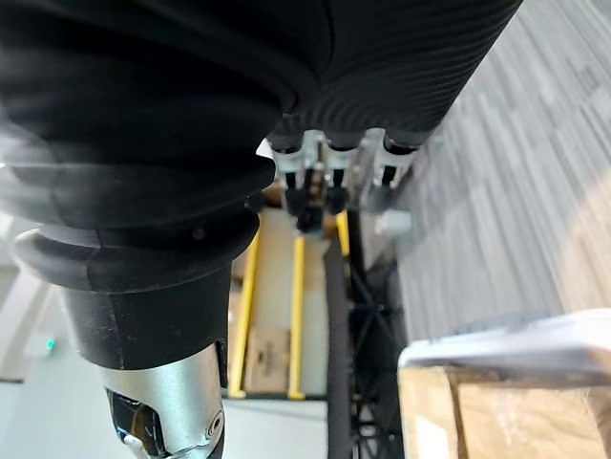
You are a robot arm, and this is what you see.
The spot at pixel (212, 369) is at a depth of 8.9 centimeters.
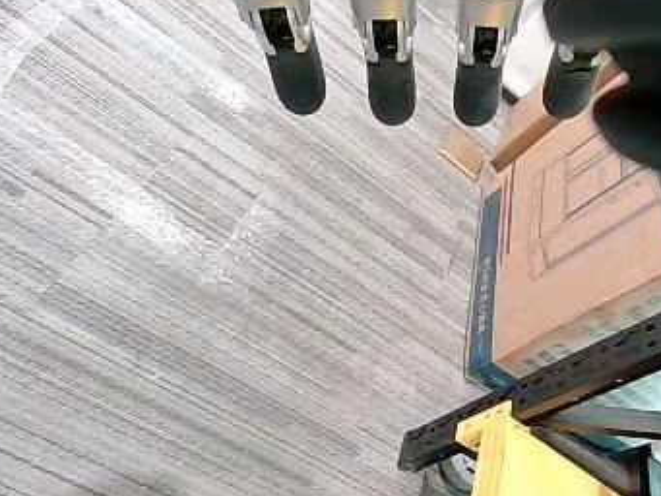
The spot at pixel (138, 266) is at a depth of 74.7 centimeters.
